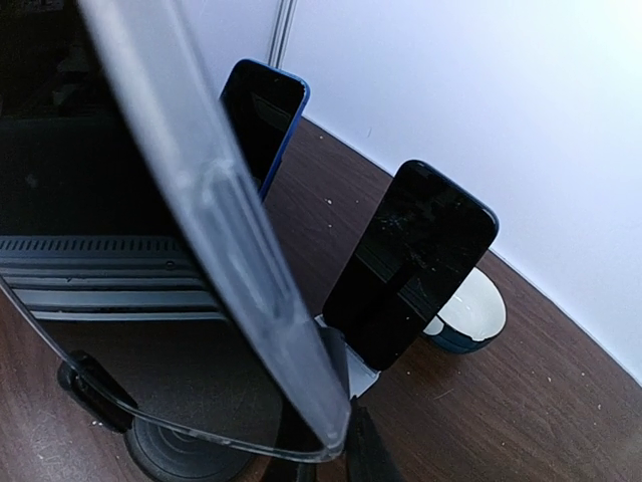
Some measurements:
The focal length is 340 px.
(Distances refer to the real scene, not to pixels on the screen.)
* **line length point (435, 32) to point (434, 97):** 12.1 centimeters
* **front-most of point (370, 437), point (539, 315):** Point (370, 437)
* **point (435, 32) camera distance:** 50.2 centimeters
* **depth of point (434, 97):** 55.4 centimeters
